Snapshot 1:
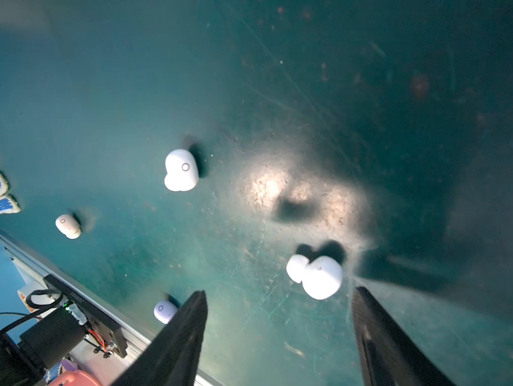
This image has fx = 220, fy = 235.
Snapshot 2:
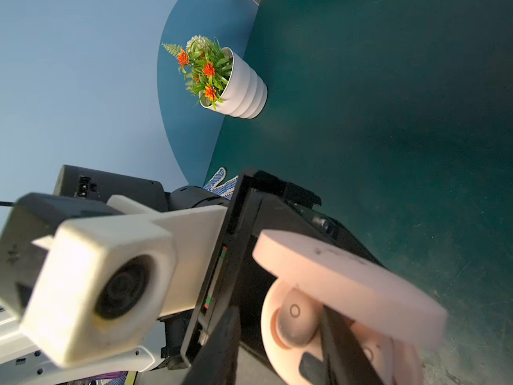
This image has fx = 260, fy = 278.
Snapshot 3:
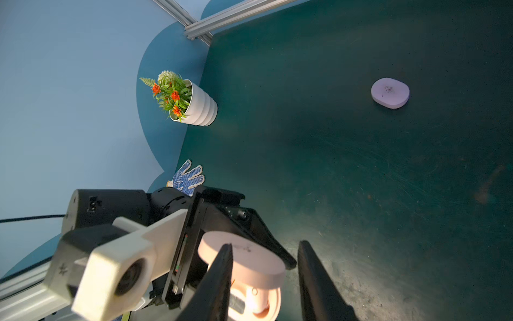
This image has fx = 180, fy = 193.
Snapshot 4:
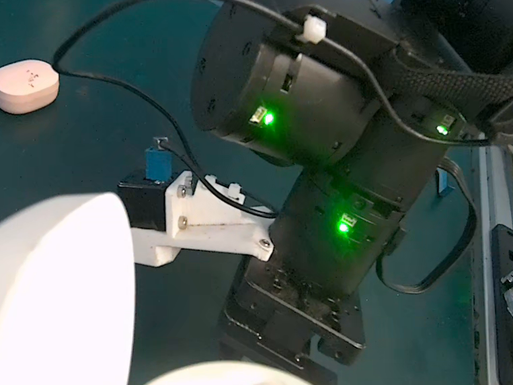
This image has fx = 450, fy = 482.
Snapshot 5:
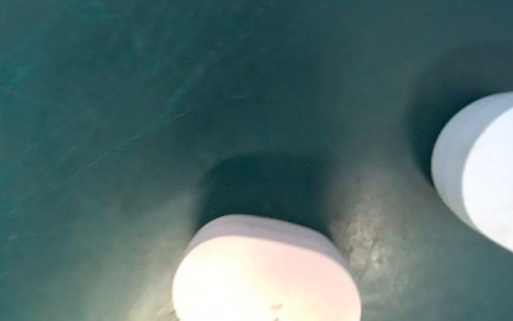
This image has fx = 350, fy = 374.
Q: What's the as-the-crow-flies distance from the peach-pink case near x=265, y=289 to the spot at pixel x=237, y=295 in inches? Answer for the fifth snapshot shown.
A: ~0.3 inches
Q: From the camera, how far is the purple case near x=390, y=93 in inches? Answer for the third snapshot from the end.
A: The camera is 12.2 inches from the purple case near x=390, y=93.
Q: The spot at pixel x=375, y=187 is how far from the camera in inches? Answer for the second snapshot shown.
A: Somewhere near 14.6 inches.
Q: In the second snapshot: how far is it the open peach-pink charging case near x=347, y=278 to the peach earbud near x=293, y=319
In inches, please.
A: They're about 1.4 inches apart.
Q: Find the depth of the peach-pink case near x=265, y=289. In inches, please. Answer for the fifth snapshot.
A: Approximately 4.2 inches.
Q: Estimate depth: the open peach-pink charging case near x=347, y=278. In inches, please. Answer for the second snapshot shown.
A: Roughly 2.6 inches.
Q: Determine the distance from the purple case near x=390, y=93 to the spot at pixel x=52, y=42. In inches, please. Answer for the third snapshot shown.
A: Roughly 31.8 inches.
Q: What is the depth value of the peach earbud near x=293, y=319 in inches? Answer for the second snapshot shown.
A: That's 3.7 inches.
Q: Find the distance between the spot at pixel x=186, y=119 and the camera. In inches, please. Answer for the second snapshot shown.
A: It's roughly 28.2 inches from the lens.
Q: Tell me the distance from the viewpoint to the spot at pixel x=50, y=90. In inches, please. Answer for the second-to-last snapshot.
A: The spot at pixel x=50, y=90 sits about 15.5 inches away.
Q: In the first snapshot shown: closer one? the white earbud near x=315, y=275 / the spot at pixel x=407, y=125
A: The spot at pixel x=407, y=125 is closer to the camera.
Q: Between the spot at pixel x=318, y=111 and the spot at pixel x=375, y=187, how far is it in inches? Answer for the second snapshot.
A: Close to 7.1 inches.
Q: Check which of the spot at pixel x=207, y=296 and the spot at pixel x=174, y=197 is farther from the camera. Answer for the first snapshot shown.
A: The spot at pixel x=207, y=296, I'd say.
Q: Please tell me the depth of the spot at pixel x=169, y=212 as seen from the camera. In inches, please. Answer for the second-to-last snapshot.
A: 9.5 inches, roughly.
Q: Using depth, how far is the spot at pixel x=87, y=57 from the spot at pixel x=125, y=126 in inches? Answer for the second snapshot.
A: roughly 6.0 inches
